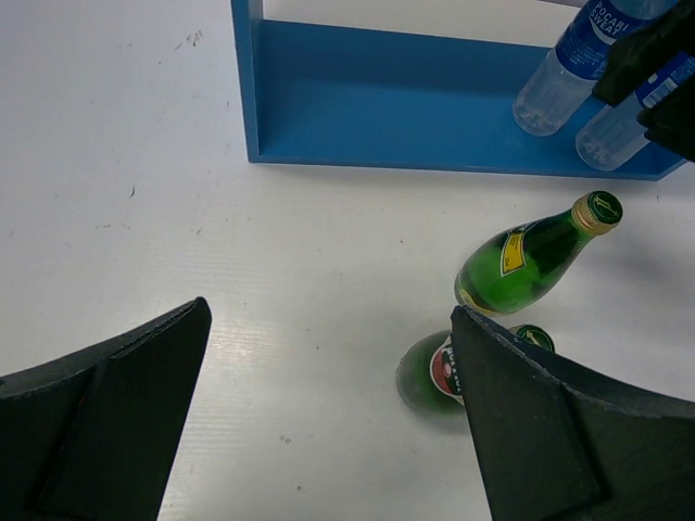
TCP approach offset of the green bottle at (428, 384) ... 49 millimeters
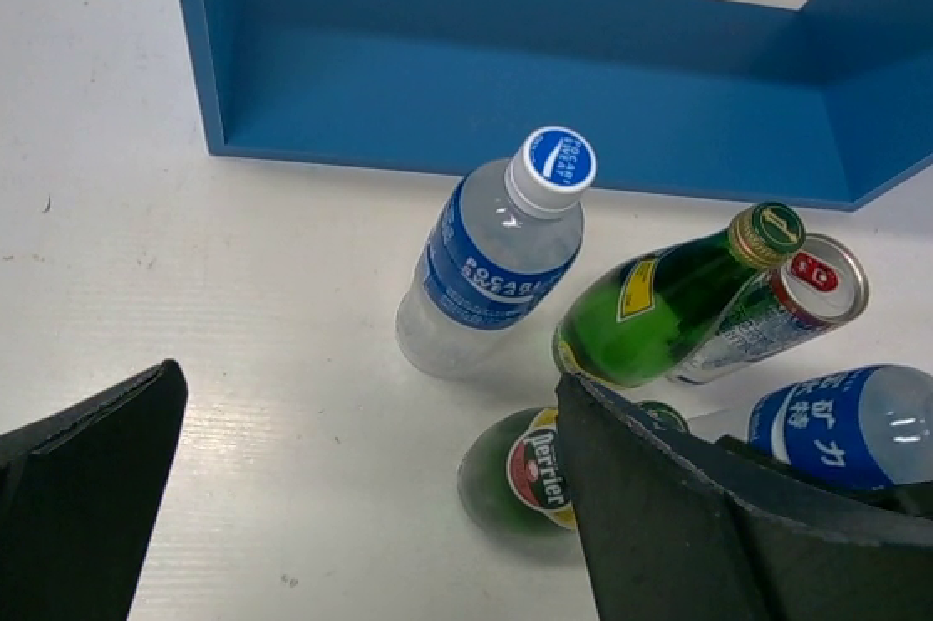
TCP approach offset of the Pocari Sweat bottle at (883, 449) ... 39 millimeters
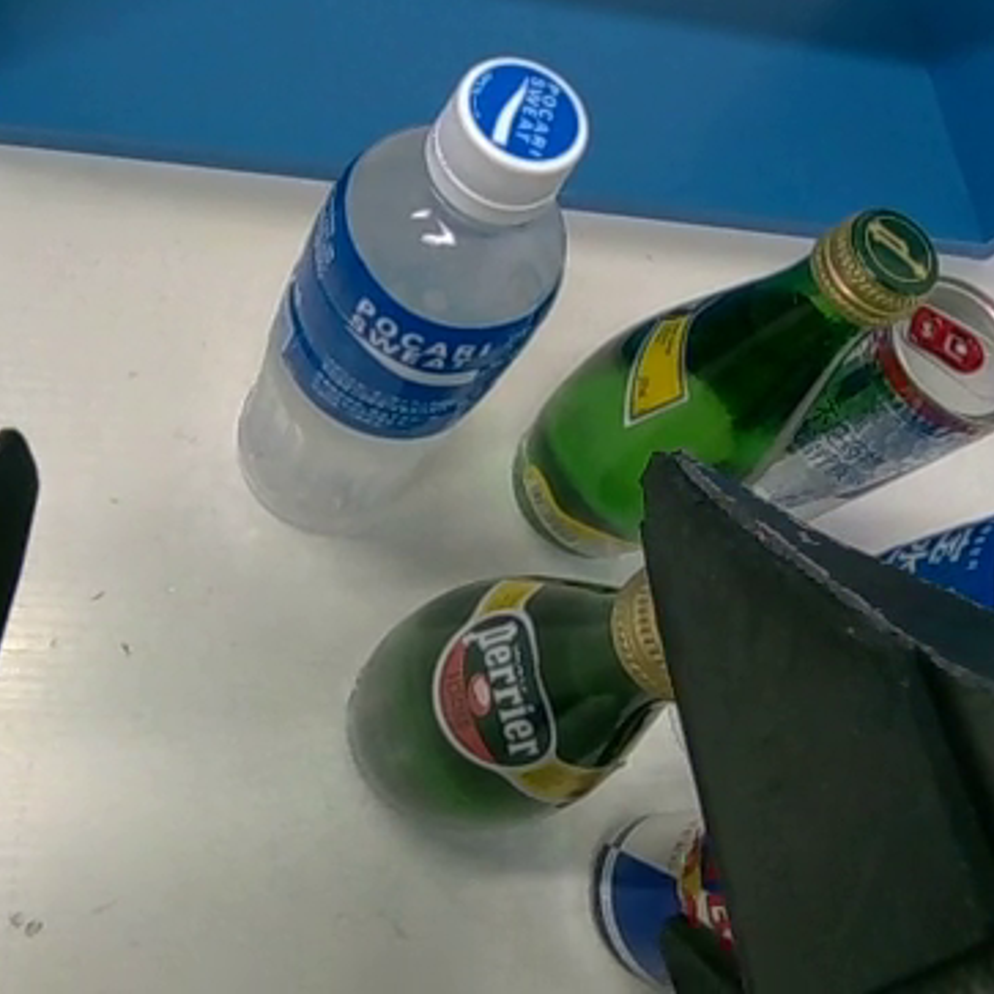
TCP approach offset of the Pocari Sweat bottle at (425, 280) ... 87 millimeters
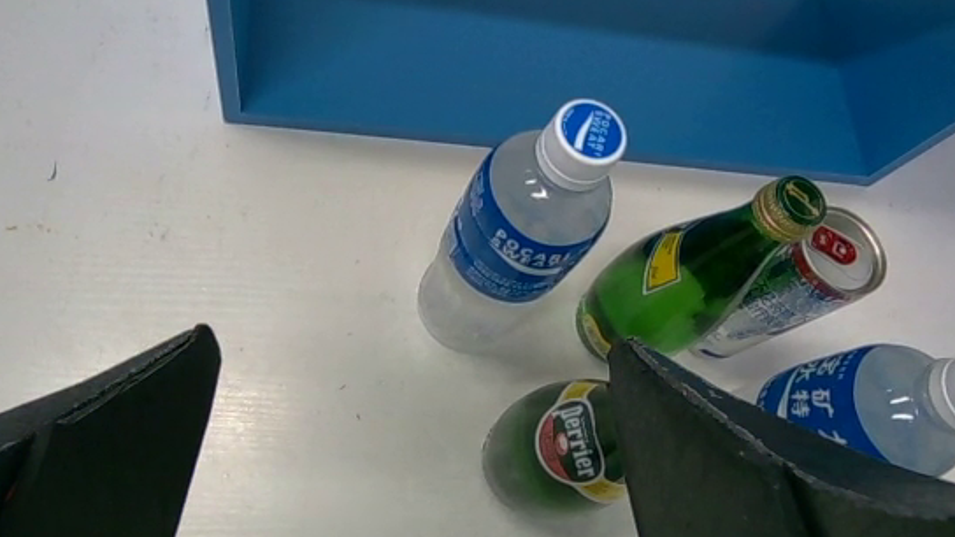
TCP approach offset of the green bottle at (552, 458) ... 52 millimeters
